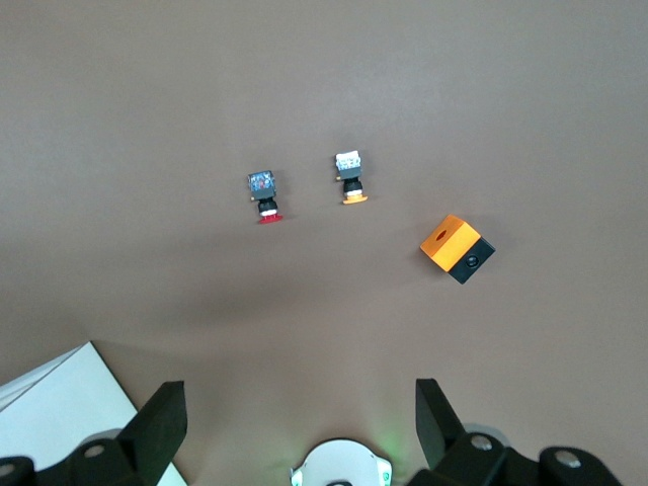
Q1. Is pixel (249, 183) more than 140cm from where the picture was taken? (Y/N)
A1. N

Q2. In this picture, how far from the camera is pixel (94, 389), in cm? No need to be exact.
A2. Approximately 63cm.

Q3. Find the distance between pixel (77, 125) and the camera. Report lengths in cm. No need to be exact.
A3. About 59cm from the camera.

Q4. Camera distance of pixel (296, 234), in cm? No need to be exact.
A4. 63cm.

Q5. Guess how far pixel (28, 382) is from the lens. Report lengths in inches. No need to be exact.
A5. It's roughly 24in from the lens.

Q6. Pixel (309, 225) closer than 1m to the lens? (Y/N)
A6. Y

